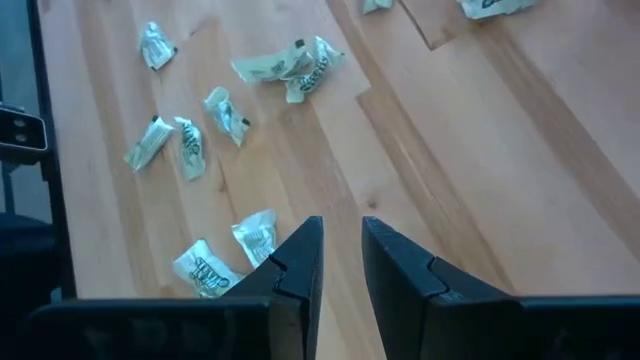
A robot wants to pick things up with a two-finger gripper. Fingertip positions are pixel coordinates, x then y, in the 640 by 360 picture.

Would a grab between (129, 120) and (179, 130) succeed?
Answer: No

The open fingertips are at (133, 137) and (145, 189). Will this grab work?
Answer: Yes

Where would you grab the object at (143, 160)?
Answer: [[139, 137], [160, 165]]

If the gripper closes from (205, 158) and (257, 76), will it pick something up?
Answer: No

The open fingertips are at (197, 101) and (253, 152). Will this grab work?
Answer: Yes

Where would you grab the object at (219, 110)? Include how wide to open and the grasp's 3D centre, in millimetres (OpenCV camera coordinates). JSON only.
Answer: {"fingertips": [[210, 86], [254, 152]], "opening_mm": 78, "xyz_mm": [-70, -48, 260]}

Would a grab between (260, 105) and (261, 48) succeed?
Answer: Yes

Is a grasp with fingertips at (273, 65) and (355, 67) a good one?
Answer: No

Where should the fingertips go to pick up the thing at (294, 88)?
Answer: [[277, 106], [327, 36]]

